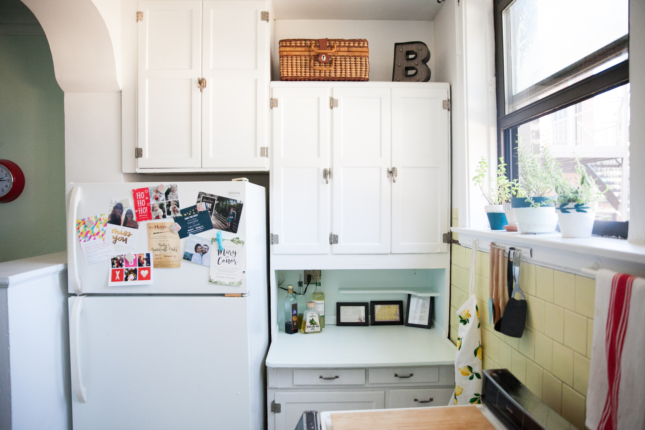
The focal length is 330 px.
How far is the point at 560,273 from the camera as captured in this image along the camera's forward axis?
1.09 metres

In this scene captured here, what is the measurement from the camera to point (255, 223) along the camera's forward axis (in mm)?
1757

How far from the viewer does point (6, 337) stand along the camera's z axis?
52.6 inches

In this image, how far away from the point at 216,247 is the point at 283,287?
0.85 m

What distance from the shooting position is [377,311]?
7.45 feet

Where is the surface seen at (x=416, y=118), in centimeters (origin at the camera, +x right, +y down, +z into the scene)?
(57, -58, 199)

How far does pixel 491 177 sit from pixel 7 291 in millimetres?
2304

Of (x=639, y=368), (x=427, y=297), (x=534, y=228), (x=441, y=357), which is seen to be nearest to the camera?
(x=639, y=368)

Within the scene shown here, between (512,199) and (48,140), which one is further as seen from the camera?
(48,140)

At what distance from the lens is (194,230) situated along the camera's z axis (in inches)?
60.6

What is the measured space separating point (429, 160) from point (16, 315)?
213 centimetres

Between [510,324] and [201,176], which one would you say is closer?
[510,324]

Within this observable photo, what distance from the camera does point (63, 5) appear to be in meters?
1.67

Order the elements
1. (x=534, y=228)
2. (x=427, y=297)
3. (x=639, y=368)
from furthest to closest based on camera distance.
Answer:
(x=427, y=297)
(x=534, y=228)
(x=639, y=368)

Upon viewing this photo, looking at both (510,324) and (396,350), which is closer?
(510,324)

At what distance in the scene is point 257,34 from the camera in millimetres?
1894

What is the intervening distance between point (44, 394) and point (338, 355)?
1.37m

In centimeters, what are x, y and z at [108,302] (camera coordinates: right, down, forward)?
(-100, 41, 155)

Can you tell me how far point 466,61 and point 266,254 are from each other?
5.26 feet

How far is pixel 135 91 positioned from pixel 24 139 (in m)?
1.13

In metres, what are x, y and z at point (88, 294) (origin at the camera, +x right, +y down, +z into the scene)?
(-1.11, 0.38, 1.58)

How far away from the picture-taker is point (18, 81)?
2332 mm

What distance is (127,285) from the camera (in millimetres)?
1548
